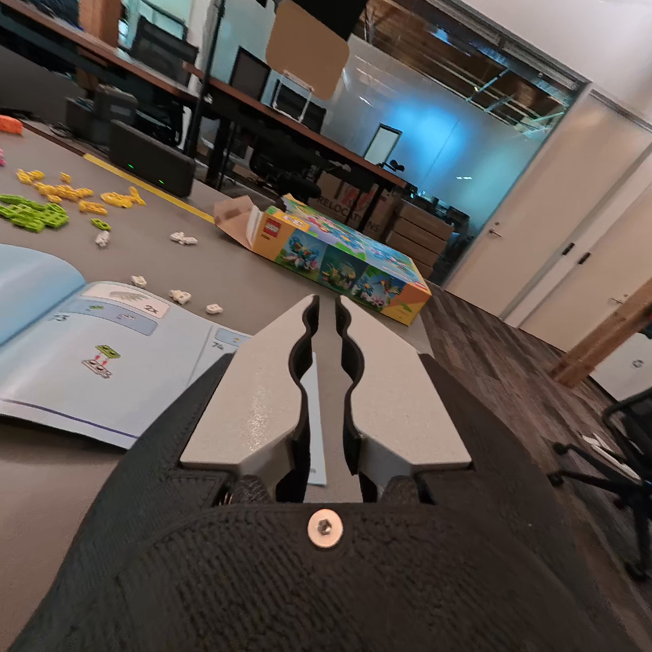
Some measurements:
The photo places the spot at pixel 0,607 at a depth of 0.10m.
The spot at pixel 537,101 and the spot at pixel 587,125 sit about 0.57m from each other.
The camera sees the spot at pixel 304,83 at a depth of 1.38m.
